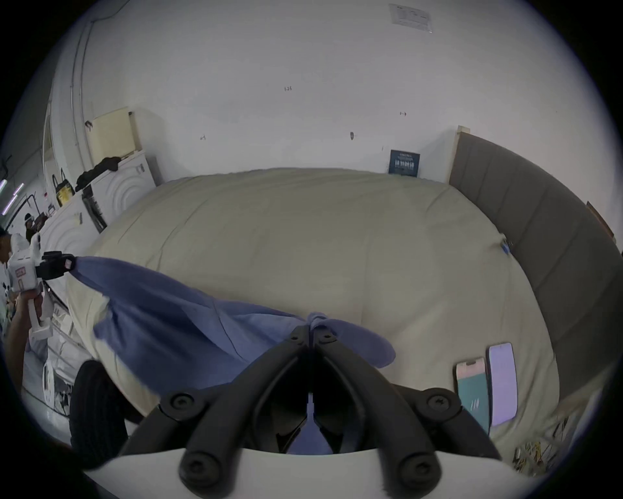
How far from the camera would you say the surface at (x=207, y=257) is?
[1] 756 mm
[2] 2286 mm
[3] 435 mm
[4] 1315 mm
Answer: 3
What's the camera depth reading for the surface at (x=220, y=186)?
[1] 835 mm
[2] 1593 mm
Answer: 1
Distance of the surface at (x=261, y=109) from the lens?
[1] 825 mm
[2] 3897 mm
[3] 1793 mm
[4] 380 mm
Answer: 1
Camera-to-surface at (x=407, y=271) range?
[1] 204 mm
[2] 62 mm
[3] 112 mm
[4] 369 mm
Answer: 4
Is the surface at (x=390, y=223) further back in the scene than the surface at (x=201, y=279)?
[1] No
[2] Yes
Answer: 2
The surface at (x=243, y=172) is how far from the camera?
[1] 1702 mm
[2] 1005 mm
Answer: 2
